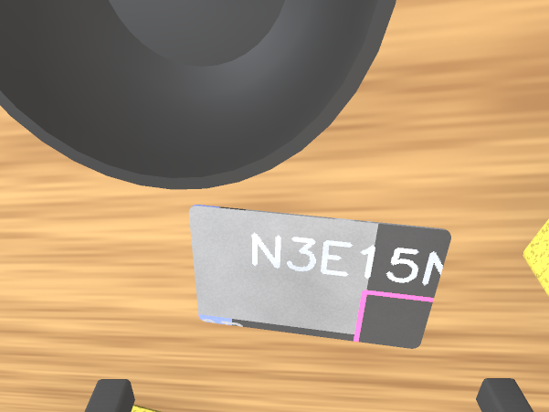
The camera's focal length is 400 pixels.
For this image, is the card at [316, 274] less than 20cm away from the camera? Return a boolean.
True

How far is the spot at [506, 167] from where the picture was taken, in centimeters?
The distance from the camera to the spot at [506, 167] is 11.4cm.

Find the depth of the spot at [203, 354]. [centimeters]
The spot at [203, 354] has a depth from the camera of 17.4cm.

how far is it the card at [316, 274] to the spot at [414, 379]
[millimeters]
The actual distance between the card at [316, 274] and the spot at [414, 379] is close to 65mm.

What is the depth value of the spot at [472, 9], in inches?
The spot at [472, 9] sits 3.8in from the camera.

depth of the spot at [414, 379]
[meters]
The spot at [414, 379] has a depth from the camera of 0.162m.

